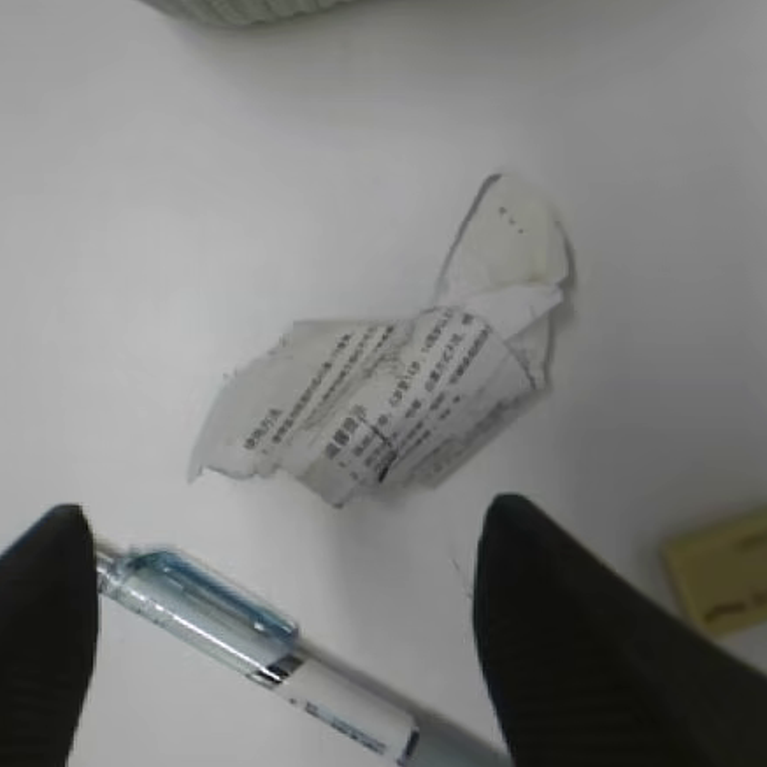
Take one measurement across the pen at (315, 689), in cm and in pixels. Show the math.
Actual span ≈ 1.5 cm
Opposite edges: (302, 712), (334, 657)
Apparent span = √((334 − 302)² + (712 − 657)²) = 64 px
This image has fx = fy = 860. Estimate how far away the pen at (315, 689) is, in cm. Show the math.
Depth = focal length × actual span / apparent span = 860 × 1.5 / 64 = 20.2 cm
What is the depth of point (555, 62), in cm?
20.3
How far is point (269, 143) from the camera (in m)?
0.21
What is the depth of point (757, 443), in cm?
20.0
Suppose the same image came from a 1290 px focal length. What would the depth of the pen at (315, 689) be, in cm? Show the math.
Depth = focal length × actual span / apparent span = 1290 × 1.5 / 64 = 30.2 cm
